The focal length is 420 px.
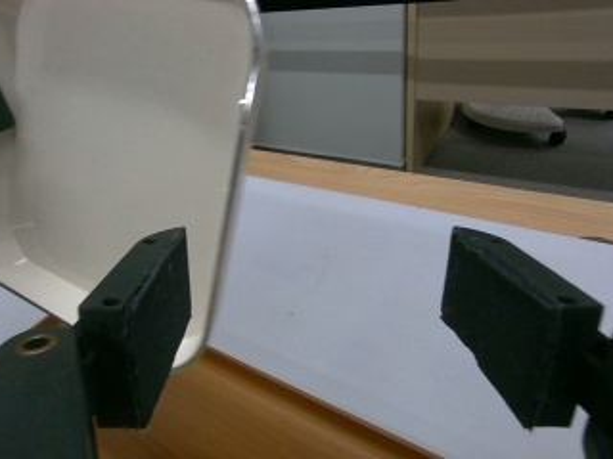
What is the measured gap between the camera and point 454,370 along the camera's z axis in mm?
256

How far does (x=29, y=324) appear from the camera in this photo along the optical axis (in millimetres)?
329

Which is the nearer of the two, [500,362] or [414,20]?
[500,362]

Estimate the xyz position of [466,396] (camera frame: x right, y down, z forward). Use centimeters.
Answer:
(9.1, 9.6, 24.1)

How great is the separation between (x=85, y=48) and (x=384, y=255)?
25.5 centimetres

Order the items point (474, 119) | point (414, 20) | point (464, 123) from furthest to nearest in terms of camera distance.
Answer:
point (464, 123)
point (474, 119)
point (414, 20)

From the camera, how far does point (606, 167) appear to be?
4.903 feet

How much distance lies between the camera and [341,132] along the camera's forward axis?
155.7 centimetres

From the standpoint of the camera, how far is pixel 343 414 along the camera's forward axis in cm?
22.7

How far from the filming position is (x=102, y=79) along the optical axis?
197 mm

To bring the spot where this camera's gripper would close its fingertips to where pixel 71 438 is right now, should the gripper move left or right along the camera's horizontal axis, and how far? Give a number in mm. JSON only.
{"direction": "left", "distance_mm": 29}

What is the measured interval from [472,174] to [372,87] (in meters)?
0.505

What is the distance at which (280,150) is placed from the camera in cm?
176.6

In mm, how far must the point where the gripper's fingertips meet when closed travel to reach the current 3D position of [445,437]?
168

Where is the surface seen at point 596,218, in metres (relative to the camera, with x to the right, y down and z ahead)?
(0.258, -0.009, 0.383)

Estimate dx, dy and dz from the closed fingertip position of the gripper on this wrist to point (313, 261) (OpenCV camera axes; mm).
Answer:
(3, 20, 242)

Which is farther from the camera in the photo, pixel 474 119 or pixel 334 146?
pixel 474 119

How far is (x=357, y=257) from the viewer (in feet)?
1.150

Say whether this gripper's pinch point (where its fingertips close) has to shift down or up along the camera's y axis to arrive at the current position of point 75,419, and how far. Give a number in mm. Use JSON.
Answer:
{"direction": "down", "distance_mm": 16}

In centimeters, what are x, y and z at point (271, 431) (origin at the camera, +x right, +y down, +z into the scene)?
(-2.0, 11.4, 23.4)

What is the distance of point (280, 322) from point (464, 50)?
119.6 centimetres

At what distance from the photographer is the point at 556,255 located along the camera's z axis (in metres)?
0.325

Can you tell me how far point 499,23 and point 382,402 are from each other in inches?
47.66

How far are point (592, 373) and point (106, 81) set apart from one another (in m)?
0.214

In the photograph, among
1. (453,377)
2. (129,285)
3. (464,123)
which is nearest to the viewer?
(129,285)

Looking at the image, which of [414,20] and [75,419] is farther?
[414,20]

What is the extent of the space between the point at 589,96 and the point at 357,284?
116.9 centimetres
